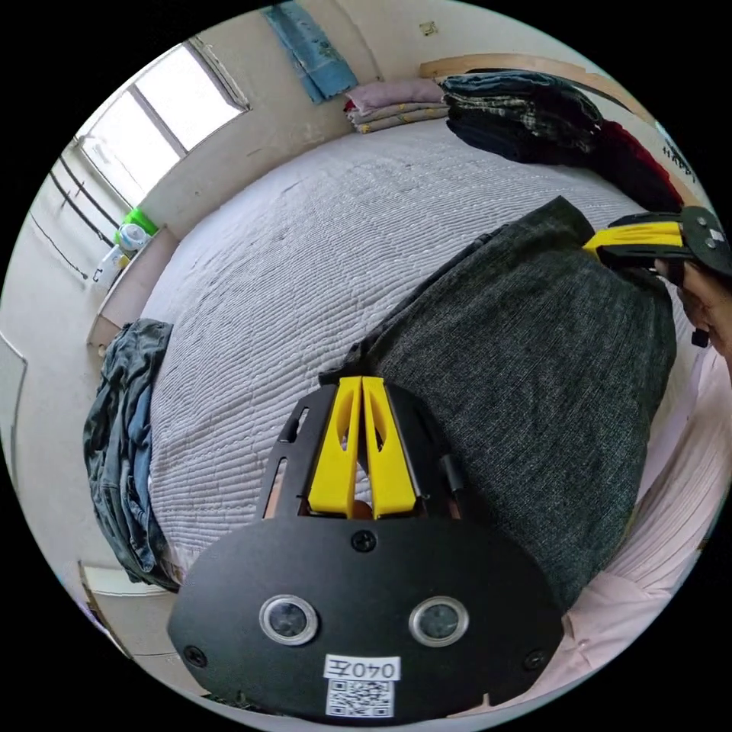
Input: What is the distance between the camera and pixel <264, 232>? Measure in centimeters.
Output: I'd estimate 50.9 centimeters.
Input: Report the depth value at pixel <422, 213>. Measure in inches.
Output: I'd say 12.2 inches.
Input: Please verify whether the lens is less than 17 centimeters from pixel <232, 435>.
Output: no
